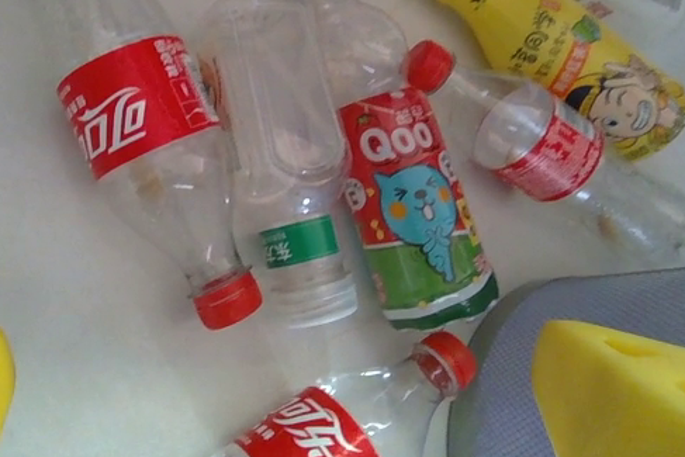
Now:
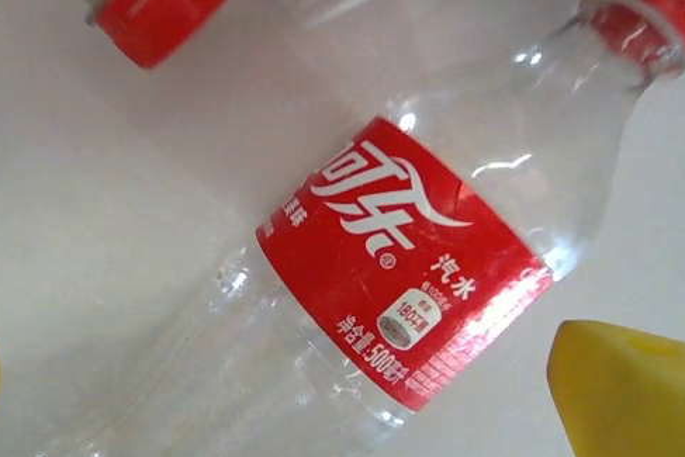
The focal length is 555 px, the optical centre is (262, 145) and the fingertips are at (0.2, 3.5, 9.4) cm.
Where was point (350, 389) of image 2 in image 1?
out of view
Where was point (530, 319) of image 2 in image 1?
out of view
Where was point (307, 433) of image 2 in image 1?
out of view
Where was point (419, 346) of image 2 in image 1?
out of view
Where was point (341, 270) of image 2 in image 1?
out of view
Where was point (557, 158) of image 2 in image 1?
[400, 429]
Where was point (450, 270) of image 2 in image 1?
out of view
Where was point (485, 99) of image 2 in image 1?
[368, 389]
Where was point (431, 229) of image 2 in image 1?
[342, 451]
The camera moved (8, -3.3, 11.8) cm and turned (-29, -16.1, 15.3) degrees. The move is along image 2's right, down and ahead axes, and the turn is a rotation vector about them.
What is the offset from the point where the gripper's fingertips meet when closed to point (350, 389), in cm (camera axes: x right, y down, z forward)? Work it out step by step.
Same point in image 1: out of view, so can't triangulate
Depth by eye ≈ 13.3 cm
Right of the camera = (x - centre x) · depth / focal length = (350 - 262) · 13.3 / 555 = 2.1 cm
Down from the camera = (y - centre y) · depth / focal length = (389 - 145) · 13.3 / 555 = 5.8 cm
Offset = (right, down, depth) - fingertips = (2.1, 5.8, 13.3) - (0.2, 3.5, 9.4) = (1.9, 2.3, 3.9) cm
Between the fingers? no
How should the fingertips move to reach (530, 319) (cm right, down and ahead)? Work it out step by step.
Same point in image 1: out of view, so can't triangulate
Depth by eye ≈ 18.8 cm
Right of the camera ≈ 9.2 cm
Down from the camera ≈ 6.0 cm
Offset = (right, down, depth) - fingertips = (9.2, 6.0, 18.8) - (0.2, 3.5, 9.4) = (9.0, 2.5, 9.4) cm
Between the fingers? no
